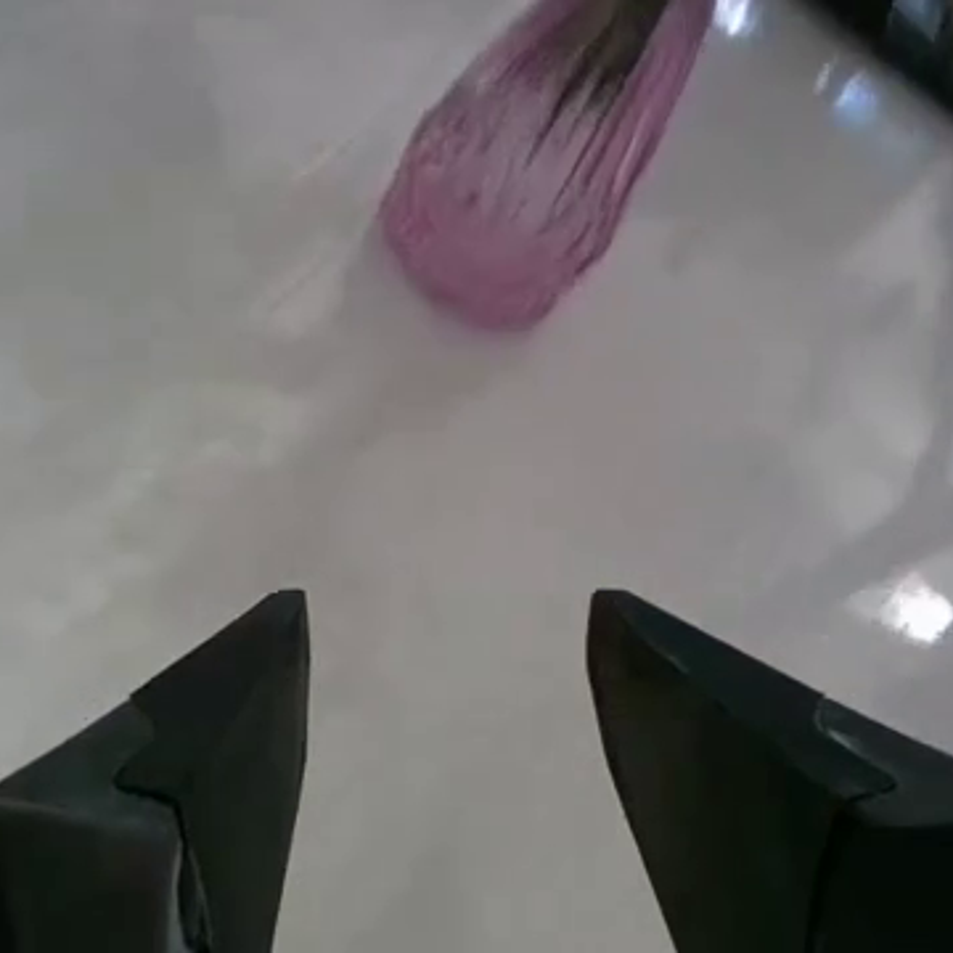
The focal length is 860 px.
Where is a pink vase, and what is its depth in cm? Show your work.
Location: (544, 160)
Edges: (447, 92), (637, 185)
Apparent span = √((637 − 447)² + (185 − 92)²) = 212 px
True span ≈ 6.0 cm
Depth = focal length × true span ÷ apparent span = 860 × 6.0 ÷ 212 = 24.3 cm
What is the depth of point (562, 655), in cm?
21.6
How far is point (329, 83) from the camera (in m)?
0.297
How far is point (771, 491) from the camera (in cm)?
28.1
